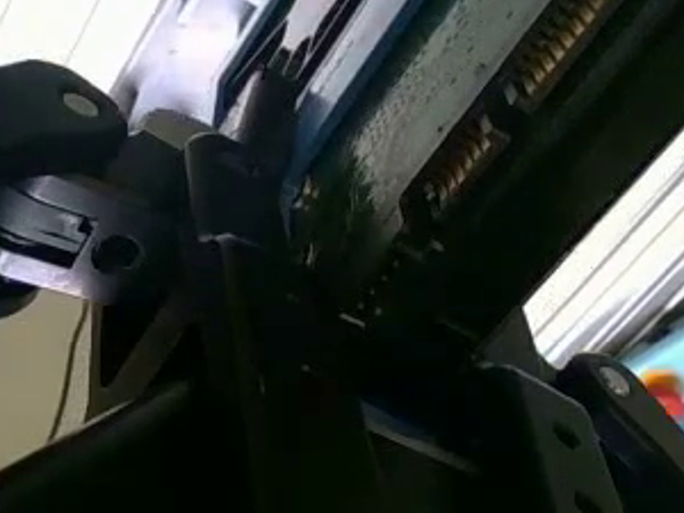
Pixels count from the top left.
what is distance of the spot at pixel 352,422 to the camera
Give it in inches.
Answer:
3.4 in
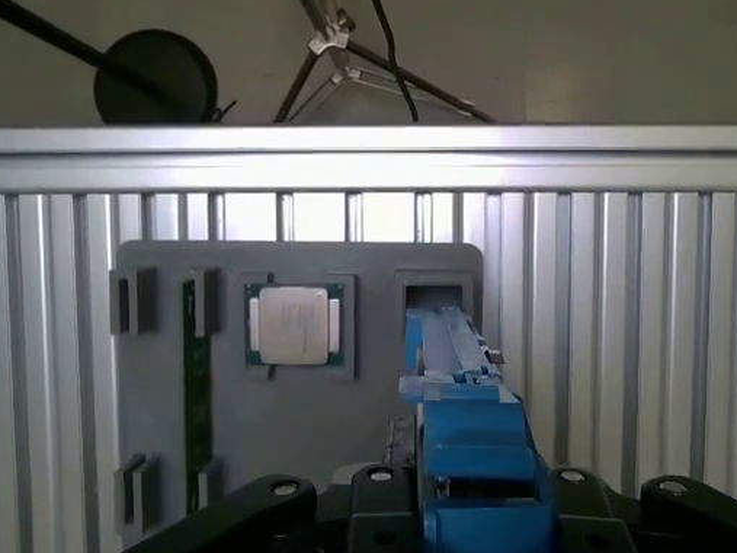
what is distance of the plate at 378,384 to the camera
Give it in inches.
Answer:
12.7 in
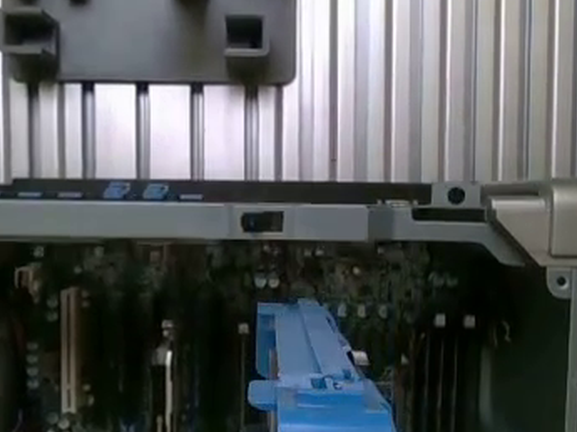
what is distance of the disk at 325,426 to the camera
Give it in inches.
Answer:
4.5 in
